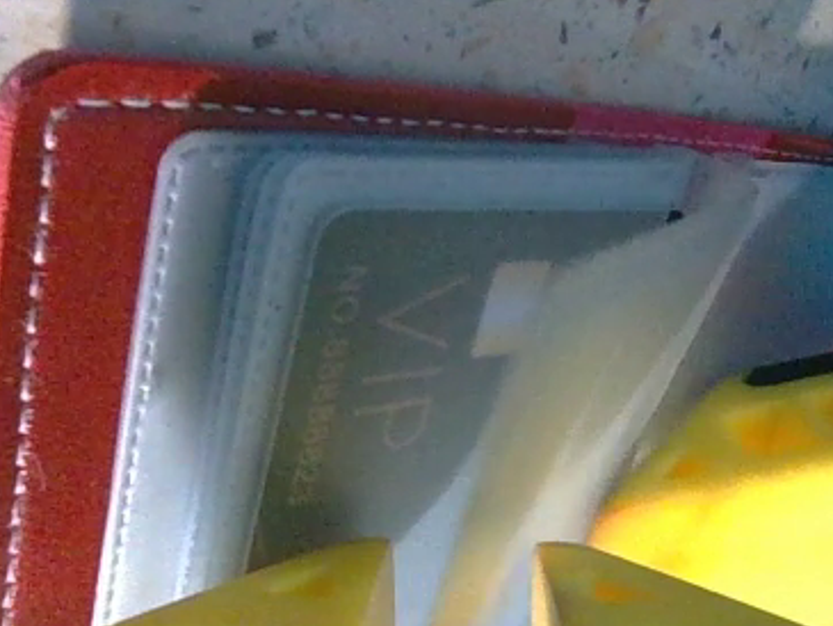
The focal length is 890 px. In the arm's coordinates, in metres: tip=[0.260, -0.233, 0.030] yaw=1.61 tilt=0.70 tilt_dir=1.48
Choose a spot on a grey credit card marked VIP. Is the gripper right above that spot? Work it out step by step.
Grey credit card marked VIP: pixel (395, 364)
Spot straight below the gripper: (405, 532)
Offset right in the image ≈ 0.000 m
Offset up in the image ≈ 0.025 m
Image right, in the arm's axes = (cos(yaw), sin(yaw)) = (cos(1.61), sin(1.61)) = (-0.039, 0.999)
Image up, in the arm's axes = (-sin(yaw), cos(yaw)) = (-0.999, -0.039)
Move = offset right × image right + offset up × image up = 0.000 × (-0.039, 0.999) + 0.025 × (-0.999, -0.039) = (-0.025, -0.001) m
Target = tip + move = (0.260, -0.233) + (-0.025, -0.001) = (0.235, -0.234) m
Distance to move = √((-0.025)² + (-0.001)²) = 0.025 m
Lined up (within 0.02 m)? 0.025 ≥ 0.02, so no
